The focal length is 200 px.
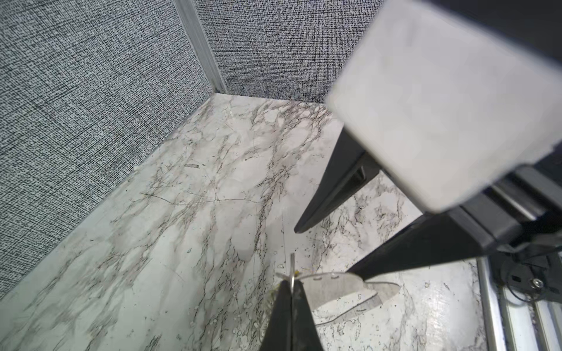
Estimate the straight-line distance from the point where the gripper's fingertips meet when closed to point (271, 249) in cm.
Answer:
23.9

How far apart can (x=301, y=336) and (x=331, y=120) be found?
489 mm

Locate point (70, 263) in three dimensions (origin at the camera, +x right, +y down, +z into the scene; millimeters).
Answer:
(-410, 144, 365)

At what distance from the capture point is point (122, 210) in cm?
42.3

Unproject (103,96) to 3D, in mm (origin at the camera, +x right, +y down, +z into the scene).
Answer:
(-428, -181, 450)

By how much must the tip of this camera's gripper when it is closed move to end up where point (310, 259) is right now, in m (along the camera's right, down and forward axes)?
(0.033, 0.064, 0.213)

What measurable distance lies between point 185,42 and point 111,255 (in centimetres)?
56.8

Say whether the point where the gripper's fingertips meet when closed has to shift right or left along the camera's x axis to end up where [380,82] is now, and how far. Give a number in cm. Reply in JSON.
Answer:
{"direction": "right", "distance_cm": 1.6}

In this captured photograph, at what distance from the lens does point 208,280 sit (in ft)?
1.02

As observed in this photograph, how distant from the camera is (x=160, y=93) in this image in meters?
0.56

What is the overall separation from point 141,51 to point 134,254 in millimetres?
468

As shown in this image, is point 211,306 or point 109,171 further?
point 109,171

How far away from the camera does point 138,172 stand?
490mm

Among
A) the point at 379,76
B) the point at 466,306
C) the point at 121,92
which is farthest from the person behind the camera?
the point at 121,92

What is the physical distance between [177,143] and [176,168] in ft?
0.31

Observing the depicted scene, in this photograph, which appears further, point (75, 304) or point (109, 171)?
point (109, 171)

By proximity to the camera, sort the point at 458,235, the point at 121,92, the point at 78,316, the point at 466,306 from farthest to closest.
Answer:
the point at 121,92
the point at 78,316
the point at 466,306
the point at 458,235

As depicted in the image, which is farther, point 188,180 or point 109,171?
point 109,171

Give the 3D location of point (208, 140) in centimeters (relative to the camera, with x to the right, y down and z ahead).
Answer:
(-21.7, -10.1, 52.6)

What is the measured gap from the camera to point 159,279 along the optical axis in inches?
12.66

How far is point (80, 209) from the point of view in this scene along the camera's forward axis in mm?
446

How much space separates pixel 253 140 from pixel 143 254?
1.029ft

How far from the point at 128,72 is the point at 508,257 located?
0.80 metres

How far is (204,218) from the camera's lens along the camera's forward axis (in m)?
0.38

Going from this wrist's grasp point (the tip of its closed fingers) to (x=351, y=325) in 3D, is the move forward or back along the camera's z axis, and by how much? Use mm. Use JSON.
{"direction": "forward", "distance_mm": 156}

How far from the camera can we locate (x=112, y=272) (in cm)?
34.1

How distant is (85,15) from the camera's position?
399mm
